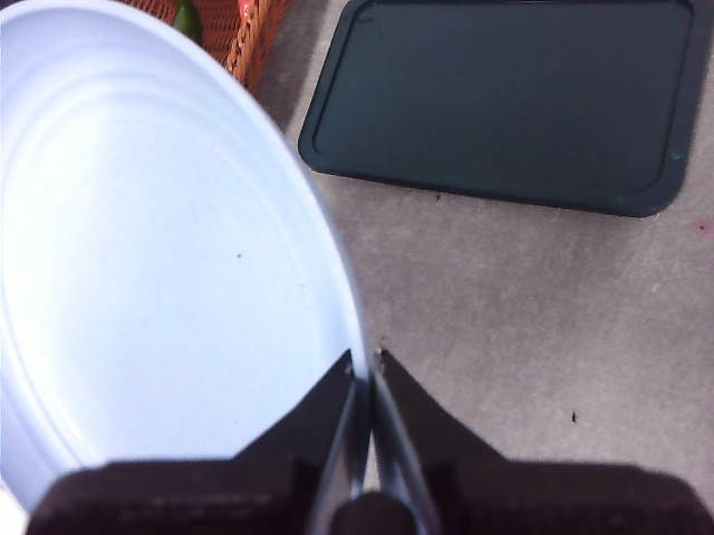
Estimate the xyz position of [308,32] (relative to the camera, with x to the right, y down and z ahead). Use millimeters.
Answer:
(-51, -208, 449)

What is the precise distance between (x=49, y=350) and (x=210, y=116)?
0.126m

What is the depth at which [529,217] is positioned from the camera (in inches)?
13.17

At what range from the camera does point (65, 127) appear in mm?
173

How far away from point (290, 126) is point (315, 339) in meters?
0.315

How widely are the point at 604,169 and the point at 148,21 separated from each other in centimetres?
28.4

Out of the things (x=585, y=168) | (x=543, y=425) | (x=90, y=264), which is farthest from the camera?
(x=585, y=168)

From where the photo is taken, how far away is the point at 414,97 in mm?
390

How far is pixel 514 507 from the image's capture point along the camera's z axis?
0.053 metres

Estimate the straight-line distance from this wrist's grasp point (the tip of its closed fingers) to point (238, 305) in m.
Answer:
0.060

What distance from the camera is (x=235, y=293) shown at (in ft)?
0.531

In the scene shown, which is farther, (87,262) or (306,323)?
(87,262)

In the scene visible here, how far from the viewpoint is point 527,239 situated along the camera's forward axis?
331 mm

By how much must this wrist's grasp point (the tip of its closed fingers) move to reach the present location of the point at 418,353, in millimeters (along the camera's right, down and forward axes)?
(34, 29, 212)

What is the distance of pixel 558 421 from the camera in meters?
0.296

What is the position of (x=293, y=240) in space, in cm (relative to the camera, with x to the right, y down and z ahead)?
(-2.1, -0.7, 14.6)

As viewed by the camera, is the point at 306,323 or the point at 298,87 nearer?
the point at 306,323

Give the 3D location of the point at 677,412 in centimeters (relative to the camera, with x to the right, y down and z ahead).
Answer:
(17.1, 8.1, 27.7)

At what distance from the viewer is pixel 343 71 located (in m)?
0.422

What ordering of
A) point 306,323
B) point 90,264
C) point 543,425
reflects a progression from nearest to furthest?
point 306,323
point 90,264
point 543,425

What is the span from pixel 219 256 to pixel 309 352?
0.043m

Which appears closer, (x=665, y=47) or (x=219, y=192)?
(x=219, y=192)

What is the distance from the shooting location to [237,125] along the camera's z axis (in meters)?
0.141

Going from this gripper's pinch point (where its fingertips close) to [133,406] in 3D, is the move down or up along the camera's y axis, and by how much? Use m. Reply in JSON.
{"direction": "down", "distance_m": 0.024}

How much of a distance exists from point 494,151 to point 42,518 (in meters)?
0.343

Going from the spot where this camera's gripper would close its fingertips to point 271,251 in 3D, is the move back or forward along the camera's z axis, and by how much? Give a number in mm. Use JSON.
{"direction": "forward", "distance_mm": 28}

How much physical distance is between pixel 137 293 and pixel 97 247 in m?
0.023
